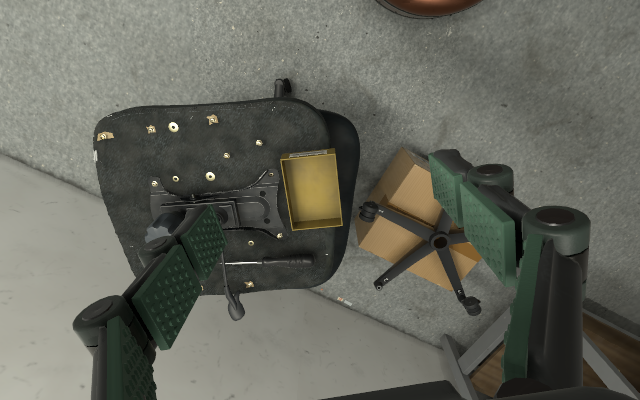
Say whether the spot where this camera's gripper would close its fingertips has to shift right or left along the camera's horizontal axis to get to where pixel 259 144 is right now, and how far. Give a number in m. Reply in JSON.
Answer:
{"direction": "left", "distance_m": 0.128}

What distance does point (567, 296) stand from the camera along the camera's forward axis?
0.266 feet

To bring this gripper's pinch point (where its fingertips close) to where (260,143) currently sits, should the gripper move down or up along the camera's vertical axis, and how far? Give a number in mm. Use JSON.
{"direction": "up", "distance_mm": 124}

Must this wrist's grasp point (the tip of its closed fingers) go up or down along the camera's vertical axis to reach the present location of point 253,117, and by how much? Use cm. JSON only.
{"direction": "up", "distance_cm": 17.8}

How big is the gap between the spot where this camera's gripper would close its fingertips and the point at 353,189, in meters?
0.76

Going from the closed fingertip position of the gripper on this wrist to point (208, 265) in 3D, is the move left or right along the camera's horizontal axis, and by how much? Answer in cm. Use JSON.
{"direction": "left", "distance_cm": 5.3}

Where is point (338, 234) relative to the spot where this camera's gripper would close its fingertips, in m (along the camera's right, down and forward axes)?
(0.049, 0.089, 0.787)

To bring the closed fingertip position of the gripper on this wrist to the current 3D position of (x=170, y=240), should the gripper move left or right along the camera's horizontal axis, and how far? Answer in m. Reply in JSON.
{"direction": "left", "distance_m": 0.064}

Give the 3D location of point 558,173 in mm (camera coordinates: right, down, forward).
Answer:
(941, -105, 1387)

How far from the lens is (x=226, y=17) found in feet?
3.88

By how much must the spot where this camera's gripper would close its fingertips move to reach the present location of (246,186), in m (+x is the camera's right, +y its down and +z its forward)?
(-0.169, -0.036, 0.633)

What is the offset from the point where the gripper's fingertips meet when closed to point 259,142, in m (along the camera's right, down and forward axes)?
(-0.128, -0.126, 0.570)

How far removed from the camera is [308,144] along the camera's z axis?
2.501 feet

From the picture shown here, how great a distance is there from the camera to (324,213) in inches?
32.52

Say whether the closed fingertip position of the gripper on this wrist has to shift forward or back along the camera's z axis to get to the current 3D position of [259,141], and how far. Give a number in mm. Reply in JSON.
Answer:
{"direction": "forward", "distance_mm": 569}

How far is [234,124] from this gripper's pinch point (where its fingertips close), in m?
0.63

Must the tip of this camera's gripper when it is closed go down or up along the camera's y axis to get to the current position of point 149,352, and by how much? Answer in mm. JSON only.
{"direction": "down", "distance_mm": 47}
